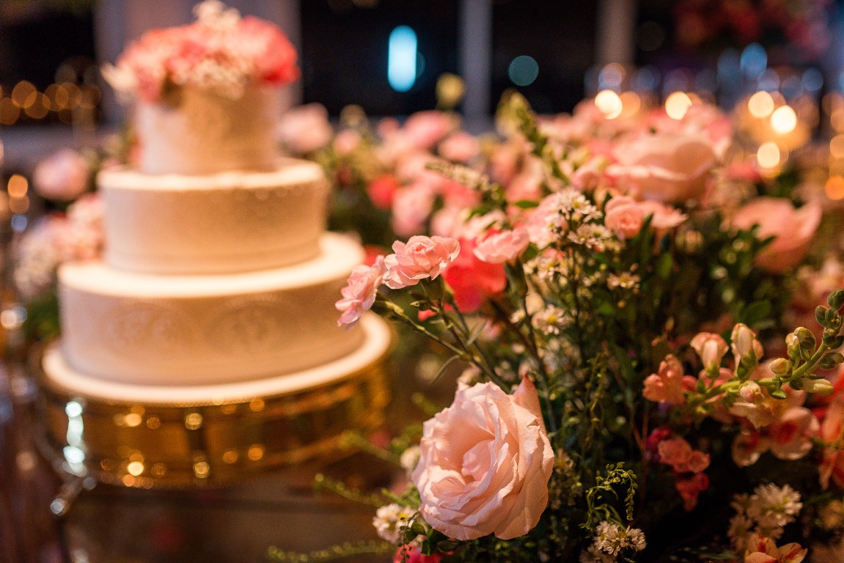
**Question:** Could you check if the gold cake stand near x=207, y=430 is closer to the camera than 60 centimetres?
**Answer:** Nope.

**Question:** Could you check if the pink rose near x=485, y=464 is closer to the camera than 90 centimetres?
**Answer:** Yep.

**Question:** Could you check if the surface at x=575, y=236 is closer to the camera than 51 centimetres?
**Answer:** Nope.

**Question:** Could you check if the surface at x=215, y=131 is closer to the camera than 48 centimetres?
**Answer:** Nope.

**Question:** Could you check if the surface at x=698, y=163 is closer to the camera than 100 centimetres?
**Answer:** Yep.

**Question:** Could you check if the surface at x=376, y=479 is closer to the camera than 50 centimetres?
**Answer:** Nope.

